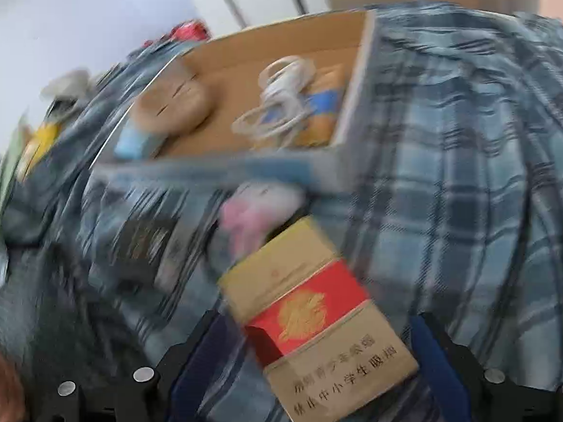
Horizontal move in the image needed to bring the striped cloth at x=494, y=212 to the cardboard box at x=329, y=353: left.
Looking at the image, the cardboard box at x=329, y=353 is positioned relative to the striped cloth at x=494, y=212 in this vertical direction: down.
